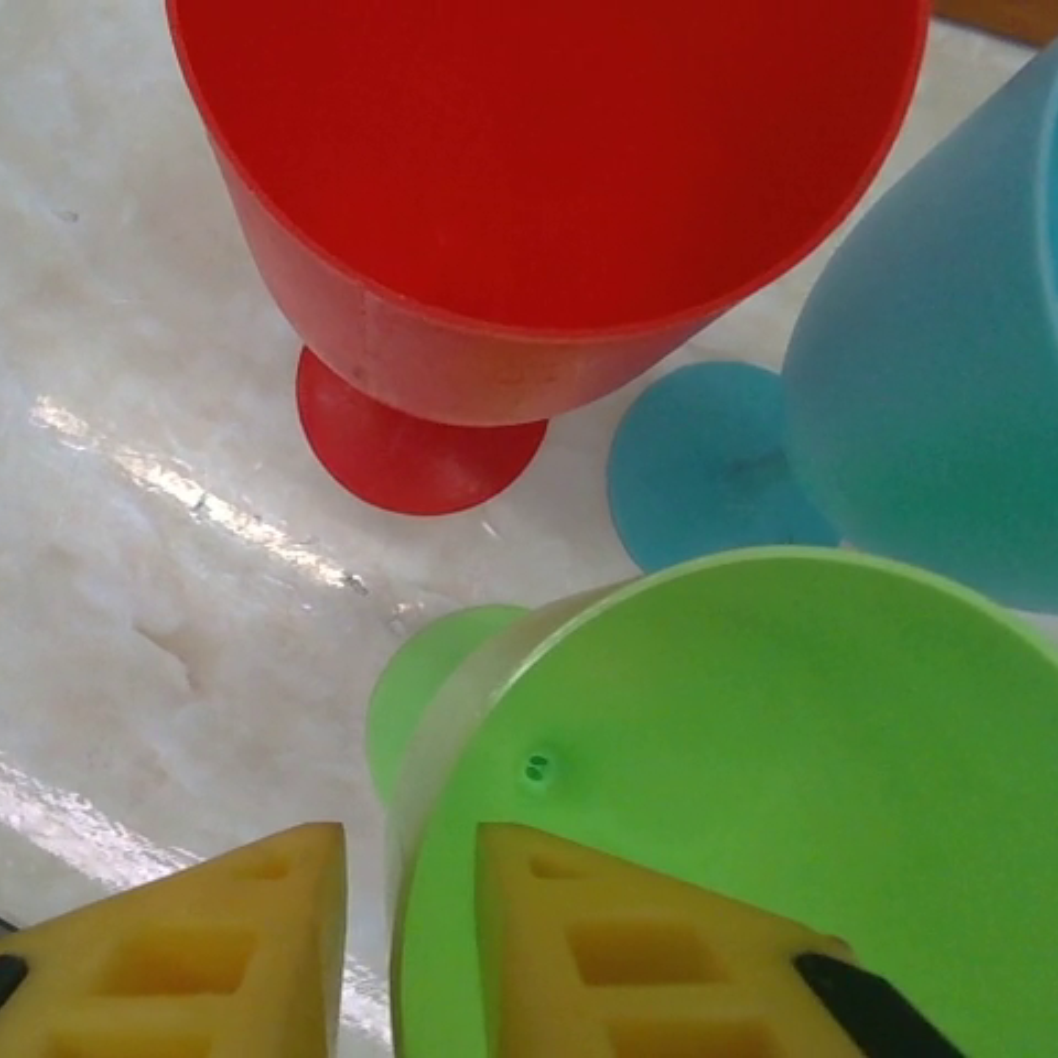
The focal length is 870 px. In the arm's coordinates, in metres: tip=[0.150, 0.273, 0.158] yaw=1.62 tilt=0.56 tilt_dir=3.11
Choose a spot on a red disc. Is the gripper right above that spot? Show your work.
Red disc: pixel (402, 463)
Going straight down, the gripper lands at: (380, 725)
Offset right in the image: about 0.007 m
Offset up in the image: about 0.074 m
Image right, in the arm's axes = (cos(yaw), sin(yaw)) = (cos(1.62), sin(1.62)) = (-0.049, 0.999)
Image up, in the arm's axes = (-sin(yaw), cos(yaw)) = (-0.999, -0.049)
Move = offset right * image right + offset up * image up = 0.007 * (-0.049, 0.999) + 0.074 * (-0.999, -0.049) = (-0.074, 0.003) m
Target = tip + move = (0.150, 0.273) + (-0.074, 0.003) = (0.076, 0.276) m
Length of the move = sqrt((-0.074)^2 + 0.003^2) = 0.074 m
Lined up (within 0.02 m)? 0.074 >= 0.02, so no
